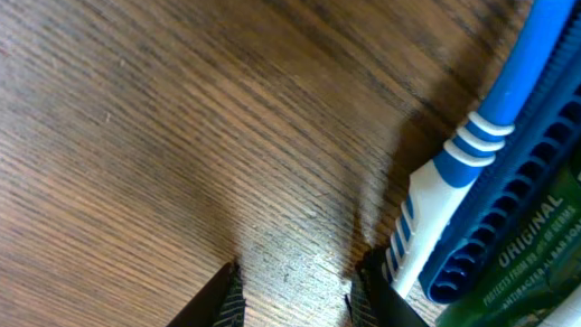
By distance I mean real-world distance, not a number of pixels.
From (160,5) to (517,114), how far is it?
7.1 centimetres

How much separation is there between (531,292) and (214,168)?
72 millimetres

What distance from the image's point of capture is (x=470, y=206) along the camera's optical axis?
77 mm

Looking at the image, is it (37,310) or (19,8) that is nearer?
(19,8)

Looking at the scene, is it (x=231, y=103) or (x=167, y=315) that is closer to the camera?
(x=231, y=103)

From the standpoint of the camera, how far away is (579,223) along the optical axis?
0.213ft

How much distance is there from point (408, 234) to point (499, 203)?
20 millimetres

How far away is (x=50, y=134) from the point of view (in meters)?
0.081

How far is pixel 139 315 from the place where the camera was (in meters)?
0.110

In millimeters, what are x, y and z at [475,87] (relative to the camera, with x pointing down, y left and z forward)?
(-16, -39, 75)

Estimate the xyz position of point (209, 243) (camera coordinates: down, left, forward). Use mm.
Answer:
(21, 21, 96)

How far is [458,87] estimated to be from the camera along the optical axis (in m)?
0.075

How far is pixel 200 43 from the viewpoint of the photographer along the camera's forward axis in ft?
0.233

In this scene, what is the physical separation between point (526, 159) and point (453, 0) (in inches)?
1.33

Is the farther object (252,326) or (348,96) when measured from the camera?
(252,326)

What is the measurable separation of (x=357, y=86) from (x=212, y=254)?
58 millimetres

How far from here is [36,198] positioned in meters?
0.089

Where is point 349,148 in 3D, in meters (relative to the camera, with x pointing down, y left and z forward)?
(-0.003, -0.014, 0.083)

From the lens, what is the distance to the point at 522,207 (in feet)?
0.245

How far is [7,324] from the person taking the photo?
112 millimetres
